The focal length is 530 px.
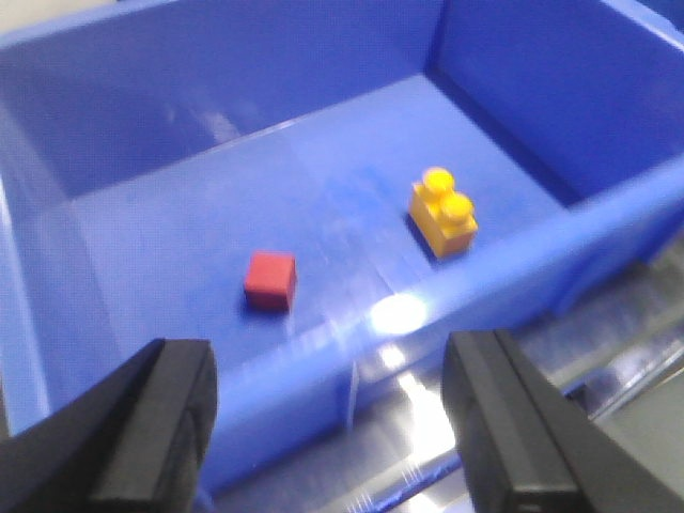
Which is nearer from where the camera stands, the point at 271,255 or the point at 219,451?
the point at 219,451

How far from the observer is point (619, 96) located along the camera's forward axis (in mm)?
426

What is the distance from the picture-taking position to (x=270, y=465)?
1.150 feet

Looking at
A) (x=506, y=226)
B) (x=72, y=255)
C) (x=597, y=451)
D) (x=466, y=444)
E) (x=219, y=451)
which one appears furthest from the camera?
(x=506, y=226)

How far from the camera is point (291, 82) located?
0.54 meters

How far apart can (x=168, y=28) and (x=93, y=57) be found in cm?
6.4

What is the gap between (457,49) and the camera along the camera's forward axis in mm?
575

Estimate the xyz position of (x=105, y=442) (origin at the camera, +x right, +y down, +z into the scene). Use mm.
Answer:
(-33, 31, 78)

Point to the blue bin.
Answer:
(555, 219)

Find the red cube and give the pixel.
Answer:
(269, 280)

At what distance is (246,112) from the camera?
0.54m

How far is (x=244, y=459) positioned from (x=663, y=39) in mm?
403

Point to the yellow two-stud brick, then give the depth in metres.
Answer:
[442,215], 0.434 metres

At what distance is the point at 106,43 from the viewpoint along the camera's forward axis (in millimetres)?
427

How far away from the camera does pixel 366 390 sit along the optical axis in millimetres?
337

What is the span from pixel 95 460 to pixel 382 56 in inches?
21.78

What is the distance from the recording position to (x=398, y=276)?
17.69 inches

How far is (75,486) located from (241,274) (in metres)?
0.39

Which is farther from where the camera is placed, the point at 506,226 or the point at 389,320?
the point at 506,226

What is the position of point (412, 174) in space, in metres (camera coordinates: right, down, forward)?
(0.081, -0.058, 0.529)
